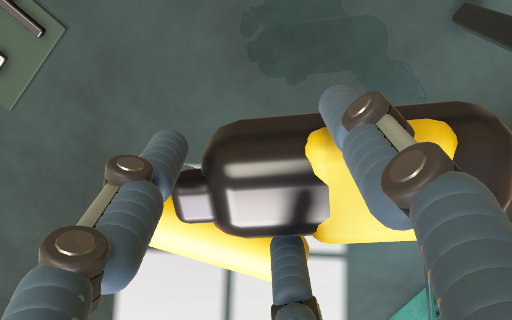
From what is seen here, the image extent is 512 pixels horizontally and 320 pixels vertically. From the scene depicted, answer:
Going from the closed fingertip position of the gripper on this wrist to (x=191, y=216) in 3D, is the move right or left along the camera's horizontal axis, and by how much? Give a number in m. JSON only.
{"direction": "left", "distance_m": 0.031}

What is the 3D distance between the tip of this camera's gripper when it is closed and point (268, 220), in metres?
0.016

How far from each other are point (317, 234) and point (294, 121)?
48 mm

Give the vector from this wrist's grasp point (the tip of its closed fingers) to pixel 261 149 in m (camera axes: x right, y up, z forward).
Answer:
(-0.002, 0.013, -0.002)

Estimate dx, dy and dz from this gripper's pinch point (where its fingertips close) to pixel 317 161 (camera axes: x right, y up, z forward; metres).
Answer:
(0.020, 0.008, -0.009)

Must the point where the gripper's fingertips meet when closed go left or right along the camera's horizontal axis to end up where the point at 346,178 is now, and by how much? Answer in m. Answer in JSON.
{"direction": "right", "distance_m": 0.031}

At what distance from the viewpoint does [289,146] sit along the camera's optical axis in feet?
0.534

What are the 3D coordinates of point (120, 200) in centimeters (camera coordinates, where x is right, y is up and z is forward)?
(-3.9, -1.2, 11.9)

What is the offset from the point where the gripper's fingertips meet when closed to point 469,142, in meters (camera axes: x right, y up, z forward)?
(0.075, 0.015, -0.014)

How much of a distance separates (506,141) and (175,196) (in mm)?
129

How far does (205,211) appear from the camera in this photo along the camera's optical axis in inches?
6.81

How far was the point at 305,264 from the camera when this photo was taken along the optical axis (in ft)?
0.574

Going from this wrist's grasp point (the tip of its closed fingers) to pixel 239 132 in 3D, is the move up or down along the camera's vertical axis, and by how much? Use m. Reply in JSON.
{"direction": "up", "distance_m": 0.020}

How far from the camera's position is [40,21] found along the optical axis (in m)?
0.297

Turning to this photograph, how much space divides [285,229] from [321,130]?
0.044 m

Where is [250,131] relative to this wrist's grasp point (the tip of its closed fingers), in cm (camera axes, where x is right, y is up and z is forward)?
(-0.6, 2.1, 0.6)

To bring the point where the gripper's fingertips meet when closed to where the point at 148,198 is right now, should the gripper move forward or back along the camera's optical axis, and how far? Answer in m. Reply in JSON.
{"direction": "back", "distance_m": 0.044}

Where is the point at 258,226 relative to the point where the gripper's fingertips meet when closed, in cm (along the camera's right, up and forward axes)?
(-0.3, -1.9, 0.6)

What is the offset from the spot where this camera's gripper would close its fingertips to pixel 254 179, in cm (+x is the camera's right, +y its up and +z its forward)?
(-0.4, 0.1, -0.4)

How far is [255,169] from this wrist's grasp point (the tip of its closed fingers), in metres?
0.008
